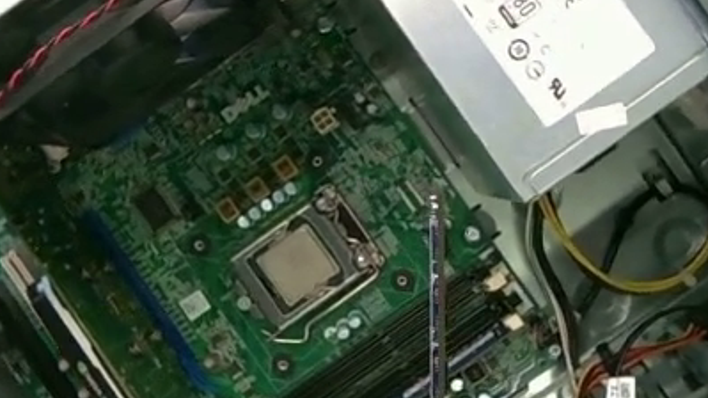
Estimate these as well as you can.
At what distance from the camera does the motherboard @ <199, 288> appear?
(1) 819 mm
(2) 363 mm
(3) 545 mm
2
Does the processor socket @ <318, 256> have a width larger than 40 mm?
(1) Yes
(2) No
1
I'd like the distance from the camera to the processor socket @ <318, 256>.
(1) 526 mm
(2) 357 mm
2
